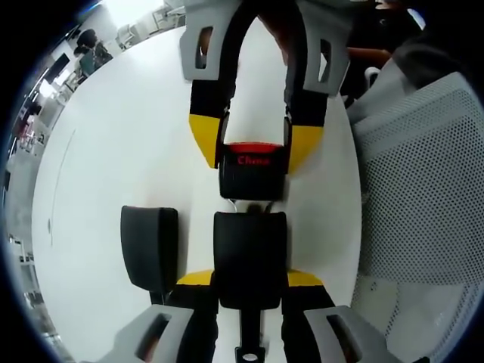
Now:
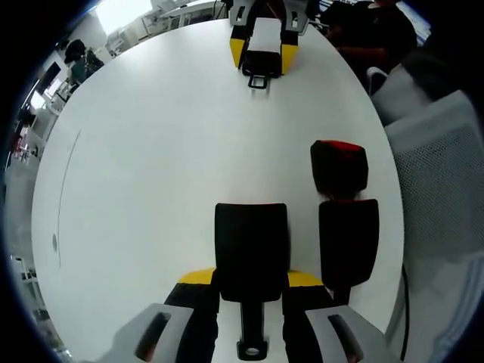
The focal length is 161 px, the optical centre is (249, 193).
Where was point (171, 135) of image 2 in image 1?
[126, 141]
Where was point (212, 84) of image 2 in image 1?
[167, 91]
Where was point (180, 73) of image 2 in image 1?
[148, 80]
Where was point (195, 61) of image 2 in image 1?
[164, 67]
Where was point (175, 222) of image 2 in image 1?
[117, 214]
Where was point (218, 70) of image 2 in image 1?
[177, 76]
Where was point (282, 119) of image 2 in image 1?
hidden
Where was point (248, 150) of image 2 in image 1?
[172, 155]
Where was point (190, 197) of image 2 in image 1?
[128, 194]
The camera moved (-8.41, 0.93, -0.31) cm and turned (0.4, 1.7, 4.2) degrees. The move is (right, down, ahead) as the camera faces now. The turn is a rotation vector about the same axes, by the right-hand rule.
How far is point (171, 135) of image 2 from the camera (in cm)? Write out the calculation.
Match in image 1: (126, 141)
Lens distortion: too large to triangulate
Depth ≈ 15.5 cm
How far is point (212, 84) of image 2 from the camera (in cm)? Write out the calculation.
Match in image 1: (167, 91)
Lens distortion: too large to triangulate
Depth ≈ 17.3 cm
